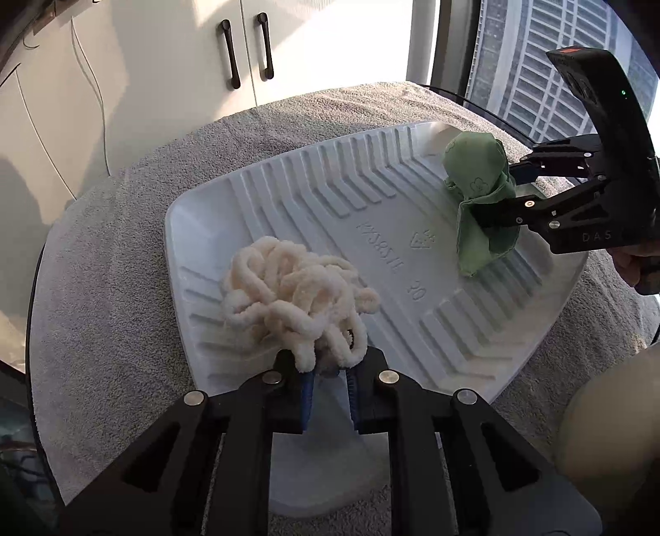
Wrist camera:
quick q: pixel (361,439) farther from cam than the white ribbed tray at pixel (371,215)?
no
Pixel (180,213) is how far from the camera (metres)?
It's 0.145 metres away.
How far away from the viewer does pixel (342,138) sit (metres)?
Close to 0.184 metres.
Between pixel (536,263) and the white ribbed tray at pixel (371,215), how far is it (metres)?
It comes to 0.139 metres.
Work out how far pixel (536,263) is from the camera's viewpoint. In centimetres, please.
Roughly 14.9 centimetres.
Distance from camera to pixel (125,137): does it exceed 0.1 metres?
yes
